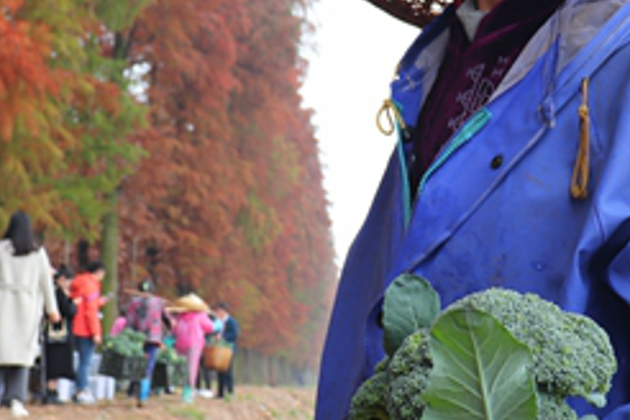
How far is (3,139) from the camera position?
1201 cm

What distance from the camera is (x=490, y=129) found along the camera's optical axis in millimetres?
1457

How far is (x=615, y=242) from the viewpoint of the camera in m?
1.28

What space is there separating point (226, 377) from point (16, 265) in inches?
361

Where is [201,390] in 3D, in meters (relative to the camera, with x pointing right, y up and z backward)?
(-1.93, -3.07, -19.57)

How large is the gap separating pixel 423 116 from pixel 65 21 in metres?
11.8

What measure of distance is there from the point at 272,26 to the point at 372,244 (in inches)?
921

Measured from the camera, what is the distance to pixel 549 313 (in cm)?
113

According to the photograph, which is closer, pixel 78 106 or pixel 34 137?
pixel 34 137

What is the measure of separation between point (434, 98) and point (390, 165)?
0.13 metres

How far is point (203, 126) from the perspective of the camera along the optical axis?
22.4m

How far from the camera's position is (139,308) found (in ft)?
54.7

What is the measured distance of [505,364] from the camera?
3.51 feet

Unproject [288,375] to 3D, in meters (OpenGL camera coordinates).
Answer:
(-1.25, -8.00, -55.24)

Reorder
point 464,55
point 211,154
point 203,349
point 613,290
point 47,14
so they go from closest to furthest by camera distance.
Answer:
point 613,290 < point 464,55 < point 47,14 < point 203,349 < point 211,154

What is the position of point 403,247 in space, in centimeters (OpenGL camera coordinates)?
(11, -5, -145)

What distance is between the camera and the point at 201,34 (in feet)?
69.6

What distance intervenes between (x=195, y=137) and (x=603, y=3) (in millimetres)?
21320

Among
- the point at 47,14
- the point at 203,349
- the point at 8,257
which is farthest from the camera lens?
the point at 203,349

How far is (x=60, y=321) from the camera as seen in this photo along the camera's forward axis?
42.1ft

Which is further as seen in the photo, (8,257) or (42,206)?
(42,206)

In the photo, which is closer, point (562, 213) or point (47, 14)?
point (562, 213)

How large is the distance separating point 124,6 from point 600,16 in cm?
1473
